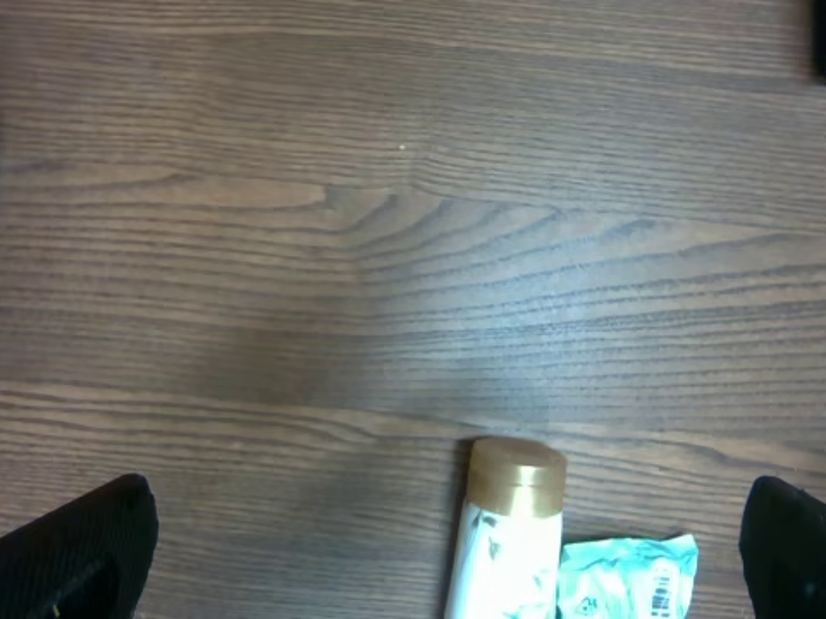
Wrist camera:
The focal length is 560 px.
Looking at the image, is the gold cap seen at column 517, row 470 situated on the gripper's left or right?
Right
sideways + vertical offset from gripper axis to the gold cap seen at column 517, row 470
36 mm right; 109 mm down
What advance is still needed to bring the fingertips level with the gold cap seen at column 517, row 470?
130 mm
